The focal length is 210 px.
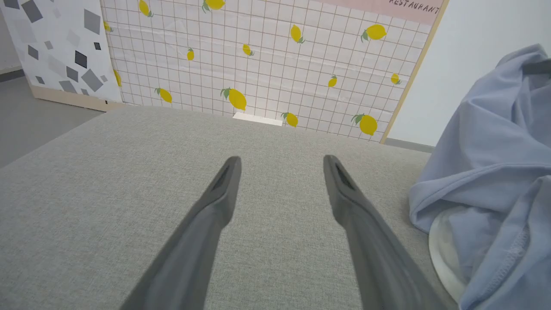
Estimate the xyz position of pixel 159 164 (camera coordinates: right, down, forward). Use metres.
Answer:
(-0.152, 0.023, 0.279)

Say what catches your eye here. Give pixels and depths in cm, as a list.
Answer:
- lemon-patterned grid panel (266, 60): 83.2 cm
- garment (495, 172): 18.6 cm

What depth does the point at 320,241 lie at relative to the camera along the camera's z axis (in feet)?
0.698

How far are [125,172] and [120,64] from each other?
90.2 cm

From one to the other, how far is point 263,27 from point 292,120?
0.390m

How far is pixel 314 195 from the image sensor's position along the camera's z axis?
0.867ft

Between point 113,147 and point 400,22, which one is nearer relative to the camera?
point 113,147

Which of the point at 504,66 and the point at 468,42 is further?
the point at 468,42

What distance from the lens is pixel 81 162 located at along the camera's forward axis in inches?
10.56

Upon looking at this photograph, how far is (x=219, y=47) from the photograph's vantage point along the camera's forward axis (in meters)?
0.828

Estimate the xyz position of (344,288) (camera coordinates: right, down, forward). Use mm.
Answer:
(61, 123, 180)

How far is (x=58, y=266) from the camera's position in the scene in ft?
0.536

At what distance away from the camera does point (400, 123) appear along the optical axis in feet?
3.577

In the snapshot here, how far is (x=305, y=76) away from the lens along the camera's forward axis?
0.846m

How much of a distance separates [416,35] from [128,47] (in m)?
1.122

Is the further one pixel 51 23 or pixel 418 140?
pixel 418 140

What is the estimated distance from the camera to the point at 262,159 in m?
0.316

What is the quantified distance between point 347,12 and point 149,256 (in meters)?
0.858
